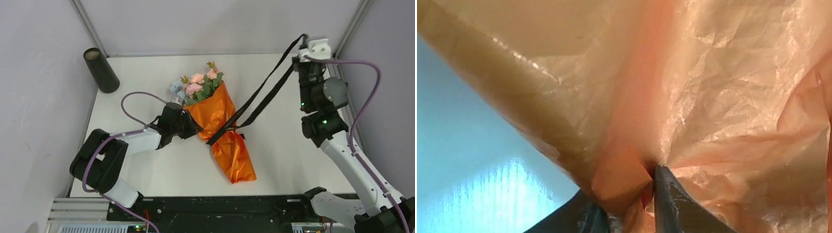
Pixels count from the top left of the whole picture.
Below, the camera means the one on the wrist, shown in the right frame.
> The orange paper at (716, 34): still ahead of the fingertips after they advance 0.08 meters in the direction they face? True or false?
false
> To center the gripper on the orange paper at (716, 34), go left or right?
right
